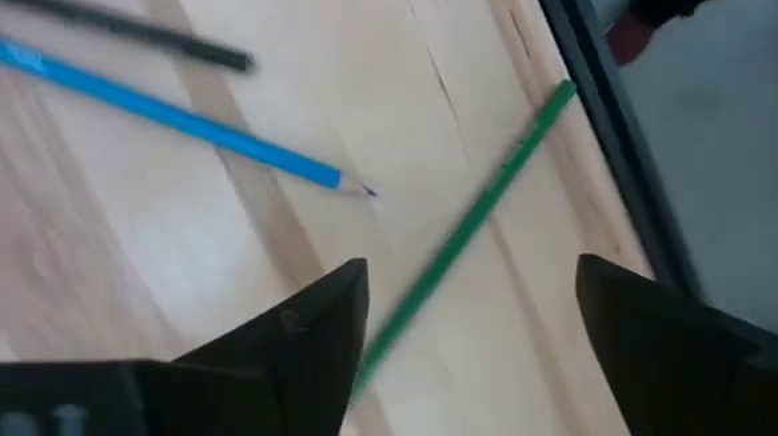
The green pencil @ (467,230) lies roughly 6.4 centimetres from the fingertips.
